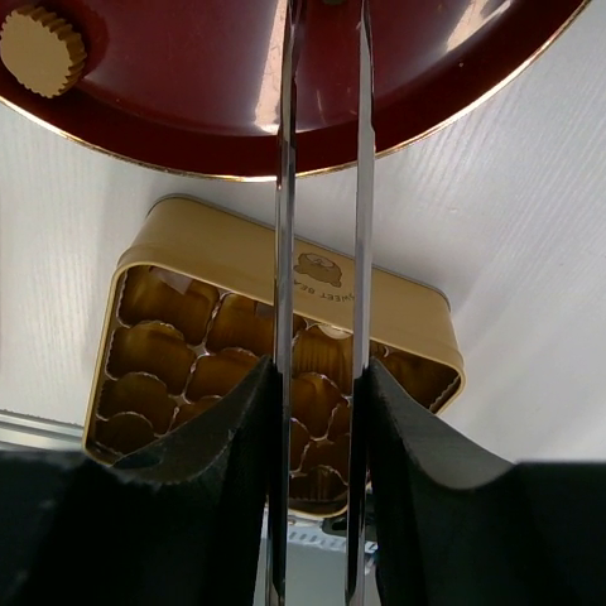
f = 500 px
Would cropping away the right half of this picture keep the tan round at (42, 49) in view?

Yes.

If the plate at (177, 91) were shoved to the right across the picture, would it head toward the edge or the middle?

The middle.

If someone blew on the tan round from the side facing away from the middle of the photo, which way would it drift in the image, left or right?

Right.

